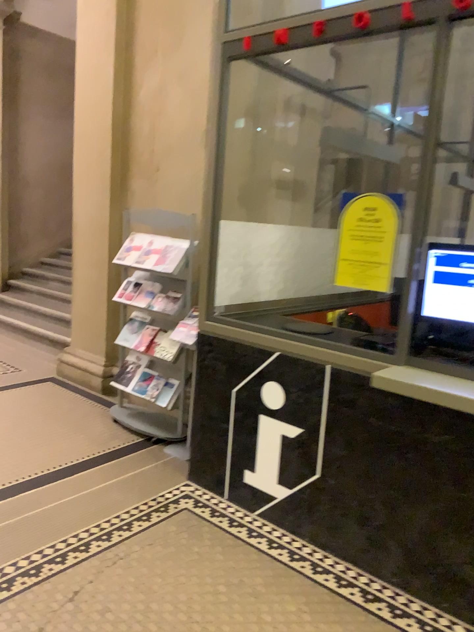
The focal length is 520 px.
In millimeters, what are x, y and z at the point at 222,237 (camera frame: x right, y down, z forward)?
(-80, -416, 3025)

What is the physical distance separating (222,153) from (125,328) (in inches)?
63.3

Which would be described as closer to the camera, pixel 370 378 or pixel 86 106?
pixel 370 378

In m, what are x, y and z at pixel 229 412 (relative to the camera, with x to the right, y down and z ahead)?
(-0.04, 0.57, 2.89)

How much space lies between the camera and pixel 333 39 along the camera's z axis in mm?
2361

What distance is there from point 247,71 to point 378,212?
1.80 metres

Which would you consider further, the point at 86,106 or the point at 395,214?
the point at 86,106

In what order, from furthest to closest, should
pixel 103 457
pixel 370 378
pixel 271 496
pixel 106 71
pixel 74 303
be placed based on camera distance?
pixel 74 303, pixel 106 71, pixel 103 457, pixel 271 496, pixel 370 378

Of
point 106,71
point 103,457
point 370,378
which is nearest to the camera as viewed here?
point 370,378

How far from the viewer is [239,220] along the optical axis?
12.6 ft

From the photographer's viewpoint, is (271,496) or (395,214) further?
(271,496)

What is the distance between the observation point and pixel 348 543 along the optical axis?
248 centimetres

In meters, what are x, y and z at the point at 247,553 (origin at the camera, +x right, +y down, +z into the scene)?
(0.05, 1.15, 2.46)

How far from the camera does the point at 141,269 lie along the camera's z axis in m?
3.70

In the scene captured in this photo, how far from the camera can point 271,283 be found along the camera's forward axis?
350 cm

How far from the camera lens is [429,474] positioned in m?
2.19

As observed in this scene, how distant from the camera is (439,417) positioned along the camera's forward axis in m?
2.15

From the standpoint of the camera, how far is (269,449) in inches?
108

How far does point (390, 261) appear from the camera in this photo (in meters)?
2.29

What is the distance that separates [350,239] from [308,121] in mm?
1710

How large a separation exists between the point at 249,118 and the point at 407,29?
1.64m

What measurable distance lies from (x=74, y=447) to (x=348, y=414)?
1.94 metres

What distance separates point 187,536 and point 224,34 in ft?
8.29
